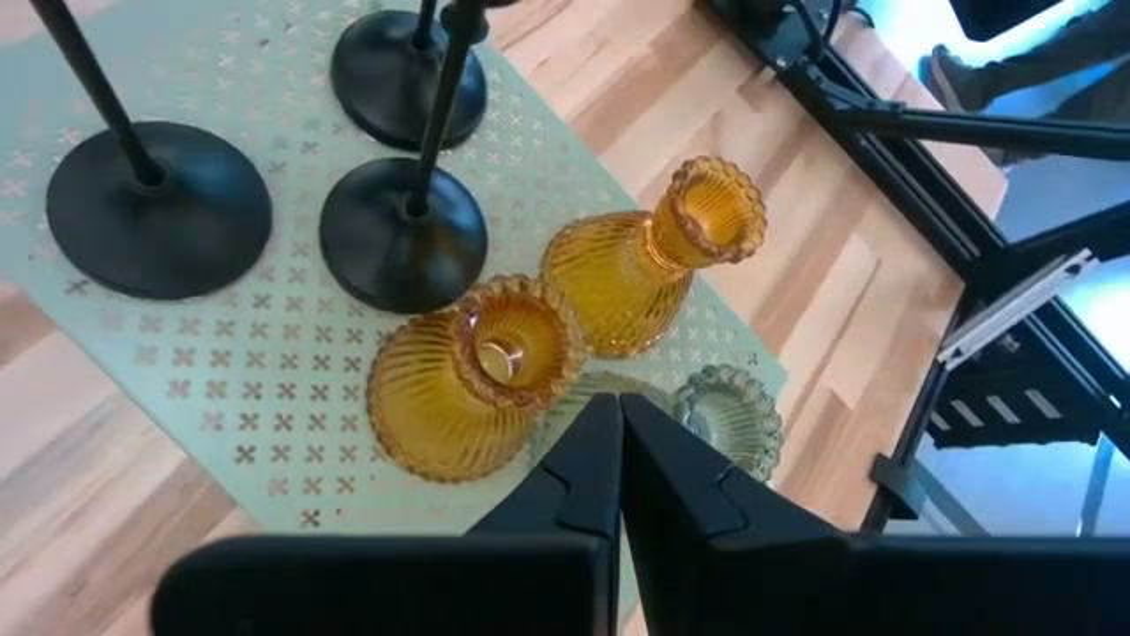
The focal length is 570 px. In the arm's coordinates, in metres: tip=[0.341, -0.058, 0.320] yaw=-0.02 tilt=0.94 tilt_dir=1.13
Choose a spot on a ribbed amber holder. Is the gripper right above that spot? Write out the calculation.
Ribbed amber holder: at (477, 364)
Spot straight below the gripper: (410, 522)
Gap right in the image ~ -0.011 m (measured in the arm's xy plane; from this camera angle, the point appears right of the landing spot)
Gap up in the image ~ 0.031 m
Image right, in the arm's axes = (cos(yaw), sin(yaw)) = (cos(-0.02), sin(-0.02)) = (1.000, -0.020)
Image up, in the arm's axes = (-sin(yaw), cos(yaw)) = (0.020, 1.000)
Move = gap right * image right + gap up * image up = -0.011 * (1.000, -0.020) + 0.031 * (0.020, 1.000) = (-0.010, 0.031) m
Target = tip + move = (0.341, -0.058) + (-0.010, 0.031) = (0.331, -0.027) m
Length of the move = sqrt((-0.010)**2 + 0.031**2) = 0.033 m
Lined up (within 0.02 m)? 0.033 >= 0.02, so no
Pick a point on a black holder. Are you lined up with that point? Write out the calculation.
Black holder: at (159, 196)
Spot straight below the gripper: (410, 522)
Gap right in the image ~ -0.110 m
Gap up in the image ~ 0.096 m
Image right, in the arm's axes = (cos(yaw), sin(yaw)) = (cos(-0.02), sin(-0.02)) = (1.000, -0.020)
Image up, in the arm's axes = (-sin(yaw), cos(yaw)) = (0.020, 1.000)
Move = gap right * image right + gap up * image up = -0.110 * (1.000, -0.020) + 0.096 * (0.020, 1.000) = (-0.108, 0.098) m
Target = tip + move = (0.341, -0.058) + (-0.108, 0.098) = (0.233, 0.040) m
Length of the move = sqrt((-0.108)**2 + 0.098**2) = 0.146 m
Lined up (within 0.02 m)? 0.146 >= 0.02, so no
